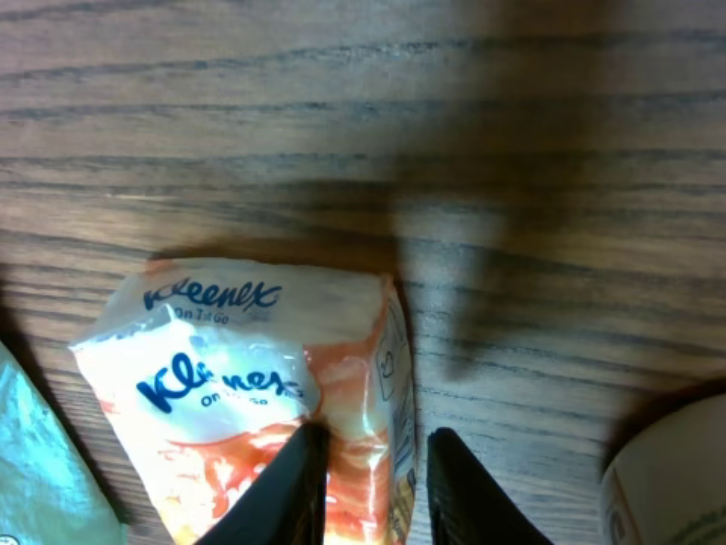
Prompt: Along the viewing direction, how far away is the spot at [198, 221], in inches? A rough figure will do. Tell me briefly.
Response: The distance from the camera to the spot at [198, 221] is 4 in.

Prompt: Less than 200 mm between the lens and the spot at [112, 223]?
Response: Yes

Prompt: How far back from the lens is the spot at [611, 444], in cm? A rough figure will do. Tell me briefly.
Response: Measured from the camera, the spot at [611, 444] is 10 cm away.

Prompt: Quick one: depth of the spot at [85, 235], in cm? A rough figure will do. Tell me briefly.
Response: From where the picture was taken, the spot at [85, 235] is about 10 cm away.

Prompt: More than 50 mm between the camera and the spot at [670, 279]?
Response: Yes

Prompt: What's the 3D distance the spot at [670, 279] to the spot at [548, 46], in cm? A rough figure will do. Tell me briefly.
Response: The spot at [670, 279] and the spot at [548, 46] are 4 cm apart.

